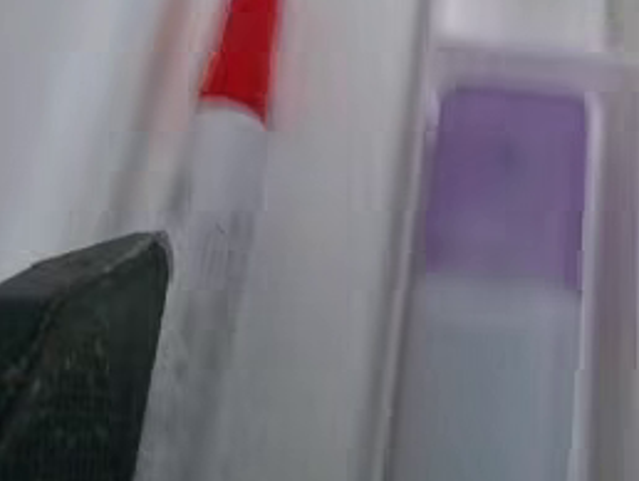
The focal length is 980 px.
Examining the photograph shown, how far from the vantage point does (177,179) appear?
0.174 m

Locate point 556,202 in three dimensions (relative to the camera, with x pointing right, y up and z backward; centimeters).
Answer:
(4.2, 0.7, -16.9)

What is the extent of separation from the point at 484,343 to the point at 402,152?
3.8 cm

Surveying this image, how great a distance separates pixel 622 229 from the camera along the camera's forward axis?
6.63 inches

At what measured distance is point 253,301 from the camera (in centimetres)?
16.8

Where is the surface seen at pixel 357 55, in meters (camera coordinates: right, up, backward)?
(0.007, 0.035, -0.184)

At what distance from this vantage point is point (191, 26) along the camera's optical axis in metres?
0.187

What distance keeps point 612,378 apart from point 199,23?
100 mm

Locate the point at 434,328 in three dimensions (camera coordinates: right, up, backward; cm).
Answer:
(2.0, -1.5, -16.5)

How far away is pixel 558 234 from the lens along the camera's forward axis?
167 mm

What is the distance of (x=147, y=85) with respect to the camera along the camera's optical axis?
0.580ft

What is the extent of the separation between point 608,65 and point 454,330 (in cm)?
5.9

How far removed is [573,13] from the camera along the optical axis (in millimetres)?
185

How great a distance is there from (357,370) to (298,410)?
0.012 m

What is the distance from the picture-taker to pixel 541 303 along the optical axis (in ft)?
0.540

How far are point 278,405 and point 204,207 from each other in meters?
0.036

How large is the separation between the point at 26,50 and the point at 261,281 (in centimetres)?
5.3

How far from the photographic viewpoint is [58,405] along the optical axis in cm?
7.7
